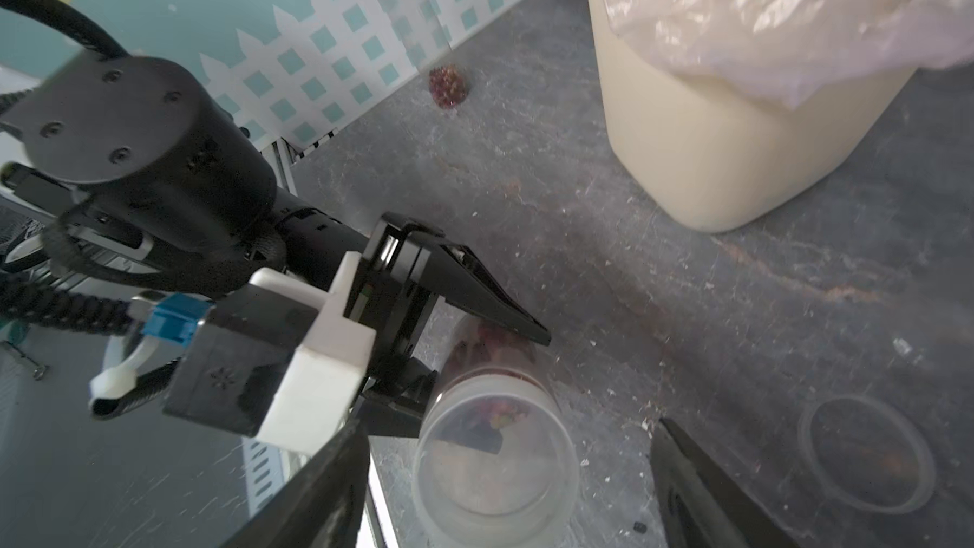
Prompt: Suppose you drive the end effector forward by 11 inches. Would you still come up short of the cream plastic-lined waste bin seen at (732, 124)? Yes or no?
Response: No.

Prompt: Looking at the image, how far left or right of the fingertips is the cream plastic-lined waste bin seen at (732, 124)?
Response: Right by 5.3 inches.

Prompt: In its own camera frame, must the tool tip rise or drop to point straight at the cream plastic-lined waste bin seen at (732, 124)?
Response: Up.

